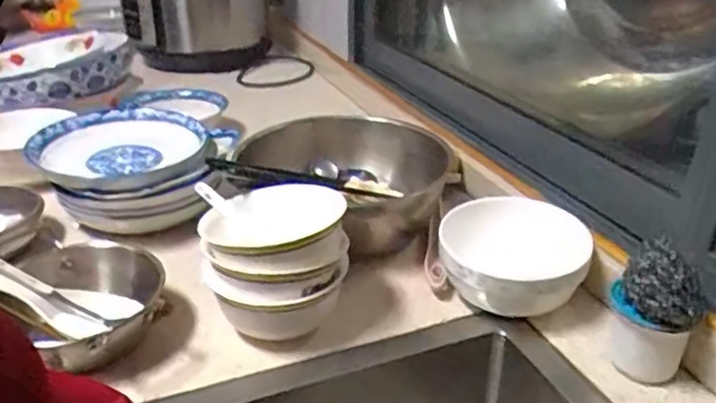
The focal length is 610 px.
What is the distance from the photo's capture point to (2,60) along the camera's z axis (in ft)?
2.997

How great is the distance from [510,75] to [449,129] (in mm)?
353

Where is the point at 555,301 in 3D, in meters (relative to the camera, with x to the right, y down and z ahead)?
(0.160, 0.081, 0.494)

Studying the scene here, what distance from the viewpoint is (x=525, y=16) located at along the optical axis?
3.391 ft

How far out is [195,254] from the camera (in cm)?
62.1

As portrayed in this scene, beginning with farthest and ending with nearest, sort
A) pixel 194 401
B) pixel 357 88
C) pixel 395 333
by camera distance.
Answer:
pixel 357 88 → pixel 395 333 → pixel 194 401

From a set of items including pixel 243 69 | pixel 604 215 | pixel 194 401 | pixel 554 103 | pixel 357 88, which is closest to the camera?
pixel 194 401

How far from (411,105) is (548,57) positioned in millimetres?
299

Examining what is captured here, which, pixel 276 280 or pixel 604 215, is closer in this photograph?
pixel 276 280

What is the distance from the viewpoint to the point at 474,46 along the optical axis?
3.916ft

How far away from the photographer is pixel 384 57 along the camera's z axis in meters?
0.998

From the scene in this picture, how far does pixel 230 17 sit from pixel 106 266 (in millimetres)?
790

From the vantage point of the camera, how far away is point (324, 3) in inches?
50.78

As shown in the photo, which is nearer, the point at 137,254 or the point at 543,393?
the point at 543,393

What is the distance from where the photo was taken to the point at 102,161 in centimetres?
66.7

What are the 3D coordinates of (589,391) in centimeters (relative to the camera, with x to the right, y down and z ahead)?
(17.4, 14.3, 46.0)

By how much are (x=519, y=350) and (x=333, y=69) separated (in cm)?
75.0

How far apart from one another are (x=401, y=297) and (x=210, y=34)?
2.711ft

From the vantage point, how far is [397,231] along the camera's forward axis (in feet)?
2.033

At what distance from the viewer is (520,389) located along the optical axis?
49.6cm

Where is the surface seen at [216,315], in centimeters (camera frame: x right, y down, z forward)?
(-14.4, 11.6, 62.0)

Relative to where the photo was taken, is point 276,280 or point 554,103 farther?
point 554,103

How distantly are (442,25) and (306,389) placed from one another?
723 mm
